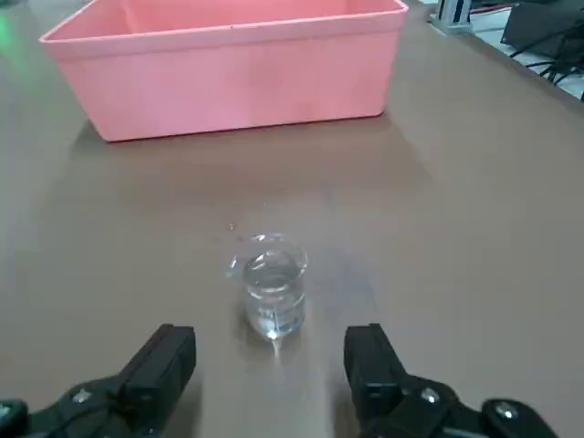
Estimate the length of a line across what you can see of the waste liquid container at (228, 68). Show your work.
Actual size ~ 30.1 cm
Edge pixels: (61, 70), (391, 70)
Size in the image = 391 - 61 = 330 px
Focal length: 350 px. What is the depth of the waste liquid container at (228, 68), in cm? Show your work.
Depth = focal length * actual size / size in the image = 350 * 30.1 / 330 = 31.9 cm
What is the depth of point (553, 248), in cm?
23.7
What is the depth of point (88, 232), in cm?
27.2
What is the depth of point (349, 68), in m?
0.333
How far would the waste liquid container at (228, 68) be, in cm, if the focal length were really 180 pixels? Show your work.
Depth = focal length * actual size / size in the image = 180 * 30.1 / 330 = 16.4 cm
